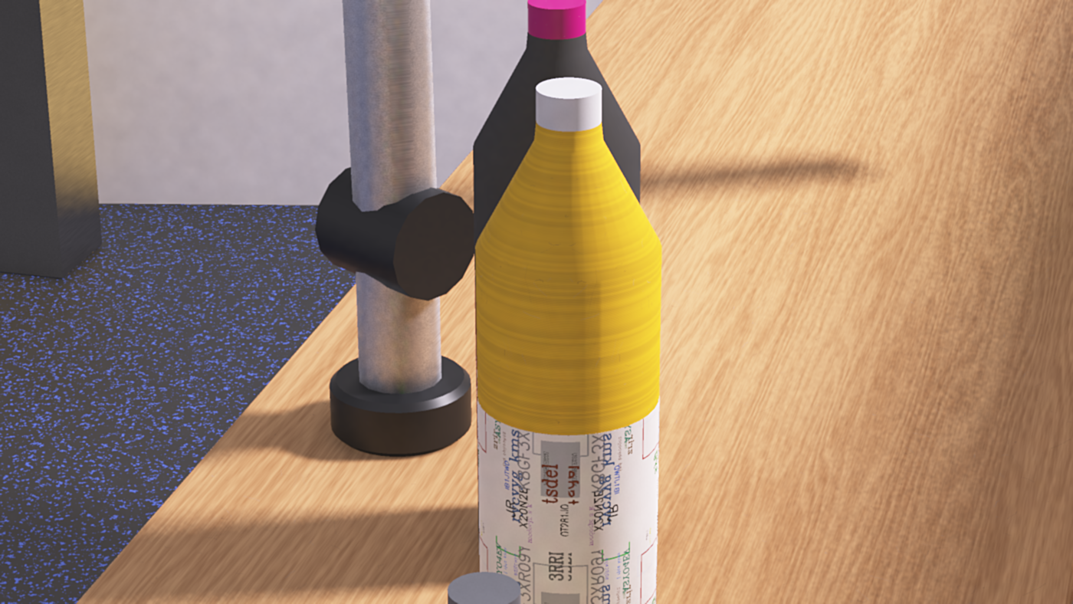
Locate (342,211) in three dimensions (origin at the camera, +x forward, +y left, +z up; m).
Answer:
(1.467, 0.113, 0.053)

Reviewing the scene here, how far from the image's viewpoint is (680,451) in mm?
1502

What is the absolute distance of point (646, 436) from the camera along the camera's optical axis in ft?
3.920

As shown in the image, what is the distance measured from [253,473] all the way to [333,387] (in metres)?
0.074

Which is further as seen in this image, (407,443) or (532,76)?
(407,443)

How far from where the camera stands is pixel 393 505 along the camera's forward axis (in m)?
1.440

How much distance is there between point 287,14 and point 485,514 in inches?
126.19

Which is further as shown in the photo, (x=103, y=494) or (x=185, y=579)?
(x=103, y=494)

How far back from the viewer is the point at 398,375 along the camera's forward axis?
1.491 m

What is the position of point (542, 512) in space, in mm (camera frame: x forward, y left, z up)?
(1191, -3, -100)

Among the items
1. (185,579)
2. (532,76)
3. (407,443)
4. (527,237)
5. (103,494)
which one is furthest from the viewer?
(103,494)

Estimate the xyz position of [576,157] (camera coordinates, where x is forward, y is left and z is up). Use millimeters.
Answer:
(1147, -18, 66)

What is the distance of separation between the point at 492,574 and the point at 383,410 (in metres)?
0.453

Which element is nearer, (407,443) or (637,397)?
(637,397)

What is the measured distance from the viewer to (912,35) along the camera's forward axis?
2272 mm

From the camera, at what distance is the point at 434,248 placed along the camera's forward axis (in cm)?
145.7

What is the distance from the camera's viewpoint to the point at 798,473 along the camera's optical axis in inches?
58.07

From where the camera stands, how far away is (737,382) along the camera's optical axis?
159.1 centimetres

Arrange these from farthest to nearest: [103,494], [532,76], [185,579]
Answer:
[103,494] > [185,579] > [532,76]

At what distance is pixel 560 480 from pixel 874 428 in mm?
398

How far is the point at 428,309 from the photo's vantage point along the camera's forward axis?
148.4cm

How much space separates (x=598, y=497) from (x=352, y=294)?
568mm

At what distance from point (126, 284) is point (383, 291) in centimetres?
273.8
